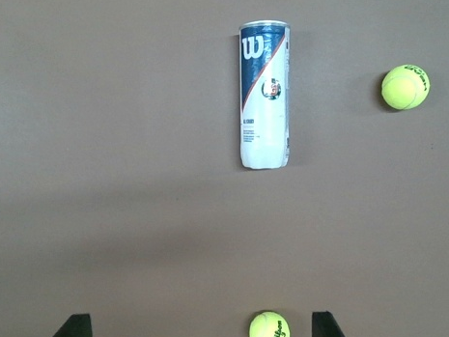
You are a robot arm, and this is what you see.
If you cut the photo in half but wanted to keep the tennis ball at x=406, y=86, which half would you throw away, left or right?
left
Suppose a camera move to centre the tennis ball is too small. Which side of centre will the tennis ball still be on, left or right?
right
